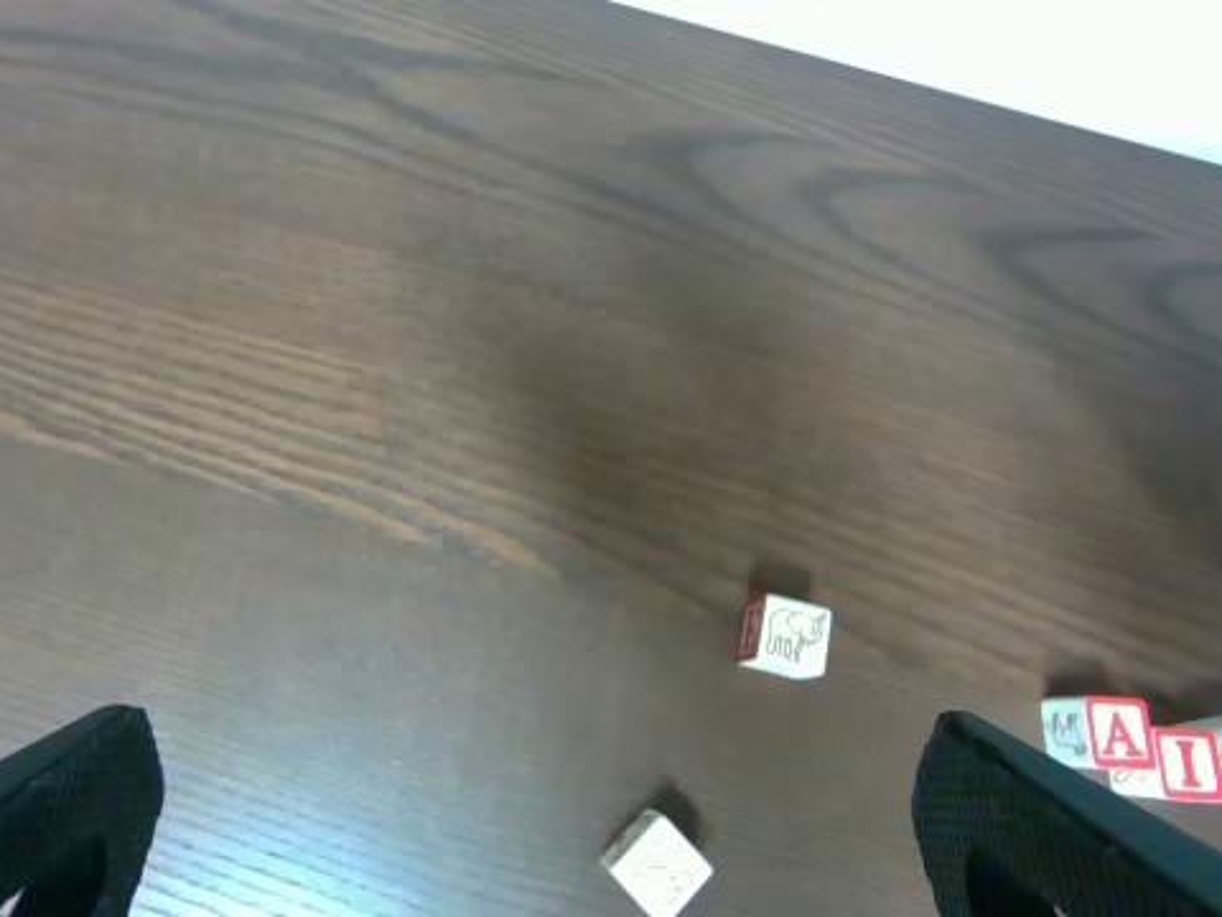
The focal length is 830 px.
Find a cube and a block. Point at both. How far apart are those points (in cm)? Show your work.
Cube: pixel (1098, 727), depth ≈ 36.0 cm
Block: pixel (787, 625), depth ≈ 36.2 cm
Difference across the image ≈ 14.4 cm
Depth difference = 36.2 − 36.0 = 0.2 cm
Straight-line distance = √(difference across the image² + depth difference²) = √(14.4² + 0.2²) = 14.4 cm
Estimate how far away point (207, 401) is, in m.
0.401
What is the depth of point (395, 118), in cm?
46.0
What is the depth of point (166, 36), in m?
0.464
